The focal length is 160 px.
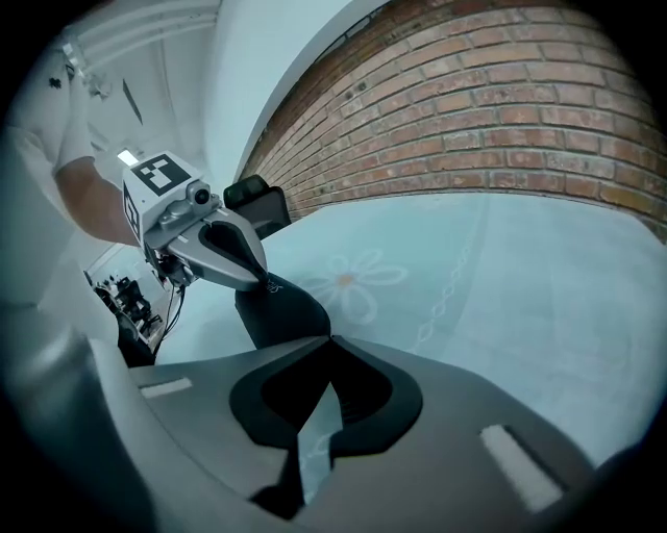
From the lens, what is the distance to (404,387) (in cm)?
4.9

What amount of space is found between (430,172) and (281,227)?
0.997m

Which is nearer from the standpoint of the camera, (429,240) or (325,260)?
(429,240)

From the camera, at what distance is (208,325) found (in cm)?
22.7

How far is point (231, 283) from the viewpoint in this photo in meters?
0.140

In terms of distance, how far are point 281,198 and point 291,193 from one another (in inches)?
4.02

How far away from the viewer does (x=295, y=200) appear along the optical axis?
116.9 cm

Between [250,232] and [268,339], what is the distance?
0.123 meters

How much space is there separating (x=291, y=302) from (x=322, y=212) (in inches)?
24.53

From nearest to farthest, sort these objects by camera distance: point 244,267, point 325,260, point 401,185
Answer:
1. point 244,267
2. point 325,260
3. point 401,185

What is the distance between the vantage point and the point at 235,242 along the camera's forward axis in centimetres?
16.5

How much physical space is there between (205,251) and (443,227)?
0.345 meters

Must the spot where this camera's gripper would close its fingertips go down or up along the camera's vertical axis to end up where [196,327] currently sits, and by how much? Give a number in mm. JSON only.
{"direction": "down", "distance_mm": 78}

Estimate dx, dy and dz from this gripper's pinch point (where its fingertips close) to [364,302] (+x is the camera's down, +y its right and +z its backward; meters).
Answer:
(-0.005, 0.040, -0.066)

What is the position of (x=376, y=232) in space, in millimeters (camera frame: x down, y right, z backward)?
(-57, 87, -321)

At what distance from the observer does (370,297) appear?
176 mm

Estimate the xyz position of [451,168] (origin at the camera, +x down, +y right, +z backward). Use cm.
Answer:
(-28.8, 36.7, -38.7)

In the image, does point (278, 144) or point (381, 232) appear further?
point (278, 144)

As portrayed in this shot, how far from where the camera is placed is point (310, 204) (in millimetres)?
1060

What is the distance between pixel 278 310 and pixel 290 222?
3.672ft

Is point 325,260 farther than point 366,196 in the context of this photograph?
No

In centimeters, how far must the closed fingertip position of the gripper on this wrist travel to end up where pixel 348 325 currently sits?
5.2

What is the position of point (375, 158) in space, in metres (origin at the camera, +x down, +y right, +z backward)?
(-0.401, 0.162, -0.554)

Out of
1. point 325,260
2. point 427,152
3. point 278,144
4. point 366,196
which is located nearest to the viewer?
point 325,260

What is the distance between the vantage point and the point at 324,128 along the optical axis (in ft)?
2.038

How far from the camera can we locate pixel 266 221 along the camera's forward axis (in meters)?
1.089

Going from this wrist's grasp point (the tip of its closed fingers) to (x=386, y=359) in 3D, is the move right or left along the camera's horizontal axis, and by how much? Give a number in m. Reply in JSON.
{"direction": "right", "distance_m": 0.033}
